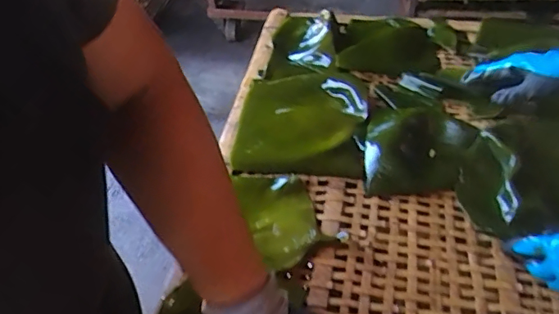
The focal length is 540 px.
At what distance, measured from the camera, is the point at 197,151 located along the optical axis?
0.439 metres

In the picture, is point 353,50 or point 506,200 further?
point 353,50

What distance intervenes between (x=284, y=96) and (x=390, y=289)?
408 millimetres

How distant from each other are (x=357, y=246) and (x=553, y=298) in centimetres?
23.3

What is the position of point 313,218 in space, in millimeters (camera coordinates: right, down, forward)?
(46, 83, 718)

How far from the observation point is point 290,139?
83.4 centimetres

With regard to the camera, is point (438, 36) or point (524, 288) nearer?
point (524, 288)

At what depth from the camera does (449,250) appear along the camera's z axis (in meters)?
0.674

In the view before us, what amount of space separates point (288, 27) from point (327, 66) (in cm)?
20.8

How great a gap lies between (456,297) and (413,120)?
0.997ft

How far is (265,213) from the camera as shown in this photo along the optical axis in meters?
0.742

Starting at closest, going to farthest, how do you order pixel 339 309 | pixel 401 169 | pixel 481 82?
pixel 339 309 → pixel 401 169 → pixel 481 82

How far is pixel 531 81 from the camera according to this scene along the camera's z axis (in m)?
0.774

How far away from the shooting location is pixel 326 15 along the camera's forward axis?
1086 millimetres

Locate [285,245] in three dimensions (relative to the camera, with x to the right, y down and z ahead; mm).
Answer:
(8, 110, 662)

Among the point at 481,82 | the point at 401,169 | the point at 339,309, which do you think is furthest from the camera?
the point at 481,82

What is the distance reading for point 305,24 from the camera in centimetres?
108.8

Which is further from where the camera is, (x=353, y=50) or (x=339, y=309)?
(x=353, y=50)

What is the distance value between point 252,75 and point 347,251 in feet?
1.457

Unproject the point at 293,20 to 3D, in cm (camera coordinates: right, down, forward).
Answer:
(3.0, -28.8, 112.1)

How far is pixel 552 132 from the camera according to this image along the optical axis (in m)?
0.836

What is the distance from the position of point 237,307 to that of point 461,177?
46.0cm

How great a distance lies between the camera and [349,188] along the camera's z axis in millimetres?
752
